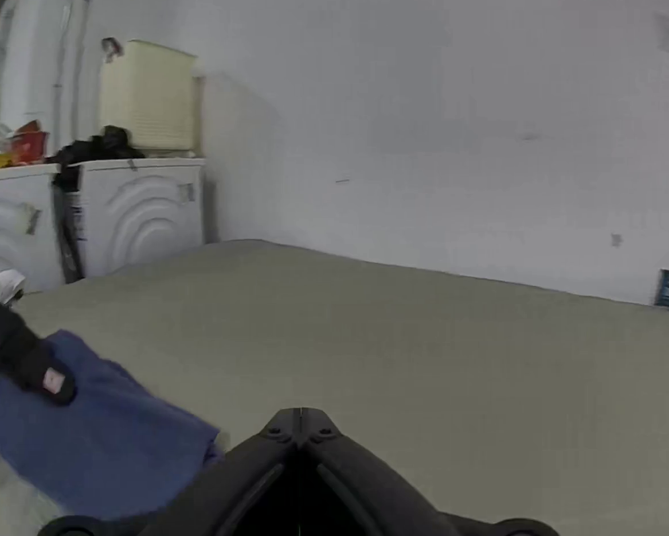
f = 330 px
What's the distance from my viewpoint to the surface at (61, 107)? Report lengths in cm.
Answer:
118.1 cm
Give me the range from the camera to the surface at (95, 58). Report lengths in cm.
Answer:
126.9 cm
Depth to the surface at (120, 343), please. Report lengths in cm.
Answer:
44.5 cm
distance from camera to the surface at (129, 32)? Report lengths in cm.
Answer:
133.3 cm
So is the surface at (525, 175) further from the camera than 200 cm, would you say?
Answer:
no
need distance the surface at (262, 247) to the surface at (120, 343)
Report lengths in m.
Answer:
0.779 m
